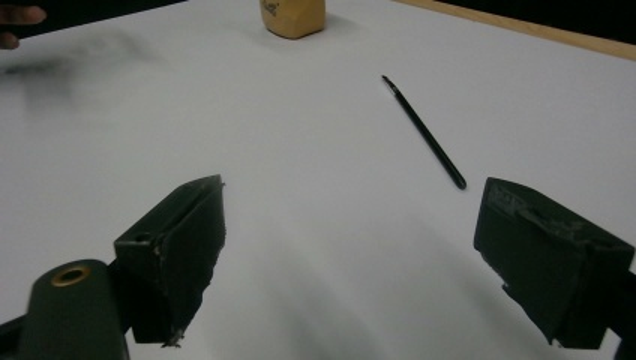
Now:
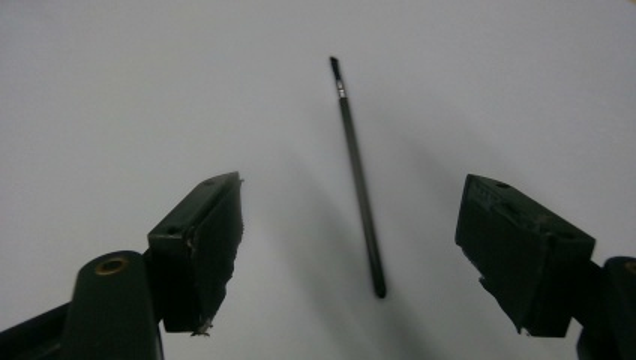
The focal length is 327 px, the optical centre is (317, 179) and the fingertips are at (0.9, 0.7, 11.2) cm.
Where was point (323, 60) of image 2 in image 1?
[375, 77]
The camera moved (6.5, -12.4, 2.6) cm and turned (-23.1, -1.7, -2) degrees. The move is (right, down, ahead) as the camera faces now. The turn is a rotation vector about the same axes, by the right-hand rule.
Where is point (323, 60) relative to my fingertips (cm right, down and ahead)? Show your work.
Match in image 1: (375, 77)
Lens distortion: small
Corrected for the turn = (375, 77) rotated by (23.1, 1.7, 2) degrees = (408, -98)
Parallax in y = -98 − 60 = -158 px
Pixels from centre = -98 − 179 = -277 px
Depth = (focal length × move down − pixels from centre × move ahead) ÷ parallax = (327 × (-12.4) − (-277) × 2.6) ÷ (-158) = (-4054.8 − (-720.2)) ÷ (-158) = -3334.6 ÷ (-158) = 21.1 cm
Right of the camera = (x − centre x) × depth ÷ focal length = (323 − 317) × 21.1 ÷ 327 = 0.4 cm
Down from the camera = (y − centre y) × depth ÷ focal length = (60 − 179) × 21.1 ÷ 327 = -7.7 cm
From the fingertips = (right, down, depth) − fingertips = (0.4, -7.7, 21.1) − (0.9, 0.7, 11.2) = (-0.5, -8.4, 9.9) cm
Between the fingers? no
